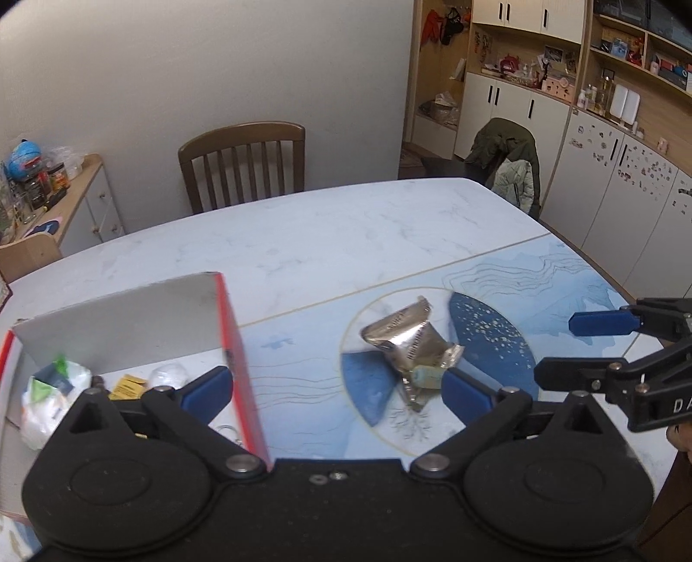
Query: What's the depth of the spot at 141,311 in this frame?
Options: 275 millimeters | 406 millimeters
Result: 275 millimeters
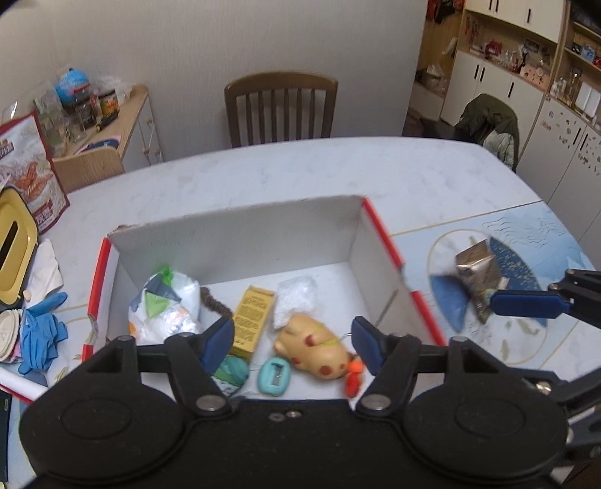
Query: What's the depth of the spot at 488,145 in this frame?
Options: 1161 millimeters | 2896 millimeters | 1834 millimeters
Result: 1161 millimeters
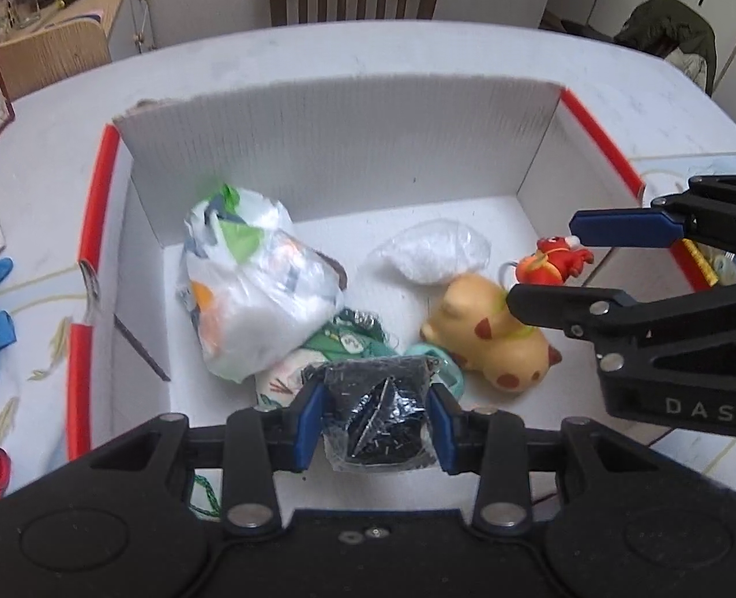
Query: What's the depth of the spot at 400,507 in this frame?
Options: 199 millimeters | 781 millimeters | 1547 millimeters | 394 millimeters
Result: 199 millimeters
